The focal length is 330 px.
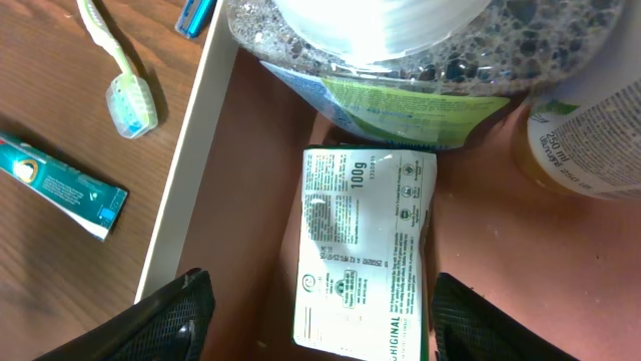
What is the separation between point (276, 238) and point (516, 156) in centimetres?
11.7

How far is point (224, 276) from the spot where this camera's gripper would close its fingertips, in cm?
4.6

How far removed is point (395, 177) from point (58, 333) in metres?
0.25

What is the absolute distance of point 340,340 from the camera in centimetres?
13.0

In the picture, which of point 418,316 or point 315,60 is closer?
point 315,60

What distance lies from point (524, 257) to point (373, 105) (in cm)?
11.0

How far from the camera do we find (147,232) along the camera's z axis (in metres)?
0.20

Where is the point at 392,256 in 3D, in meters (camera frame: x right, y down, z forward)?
(0.029, 0.030, 0.126)

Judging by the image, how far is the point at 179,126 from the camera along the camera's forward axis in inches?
7.88

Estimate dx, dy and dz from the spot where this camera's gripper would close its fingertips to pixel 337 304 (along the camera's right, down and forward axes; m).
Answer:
(0.008, 0.016, 0.037)

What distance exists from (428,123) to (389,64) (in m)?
0.03

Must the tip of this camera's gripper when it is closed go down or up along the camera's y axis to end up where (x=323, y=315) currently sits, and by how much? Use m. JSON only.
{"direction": "down", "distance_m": 0.021}

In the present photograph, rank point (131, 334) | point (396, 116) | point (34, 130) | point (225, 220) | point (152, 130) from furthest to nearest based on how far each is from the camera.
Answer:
point (34, 130) → point (152, 130) → point (225, 220) → point (396, 116) → point (131, 334)

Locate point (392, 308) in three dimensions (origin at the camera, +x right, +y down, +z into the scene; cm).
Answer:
(2.9, 5.0, 12.5)

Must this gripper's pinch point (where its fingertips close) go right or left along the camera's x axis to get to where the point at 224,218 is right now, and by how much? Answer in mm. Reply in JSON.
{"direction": "left", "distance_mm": 32}

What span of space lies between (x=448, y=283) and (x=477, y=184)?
0.08 meters

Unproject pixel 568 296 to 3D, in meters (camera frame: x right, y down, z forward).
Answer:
(0.105, 0.049, 0.135)

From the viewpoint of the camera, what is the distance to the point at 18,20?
0.828 feet

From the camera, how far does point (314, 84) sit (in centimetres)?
7.6

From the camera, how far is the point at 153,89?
8.19 inches

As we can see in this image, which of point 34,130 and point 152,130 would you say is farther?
point 34,130

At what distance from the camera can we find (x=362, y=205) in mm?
132

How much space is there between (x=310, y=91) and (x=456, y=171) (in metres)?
0.10

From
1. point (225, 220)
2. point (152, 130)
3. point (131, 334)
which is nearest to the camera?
point (131, 334)

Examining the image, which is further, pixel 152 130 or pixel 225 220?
pixel 152 130

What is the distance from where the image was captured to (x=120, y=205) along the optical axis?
0.673ft

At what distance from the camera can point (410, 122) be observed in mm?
93
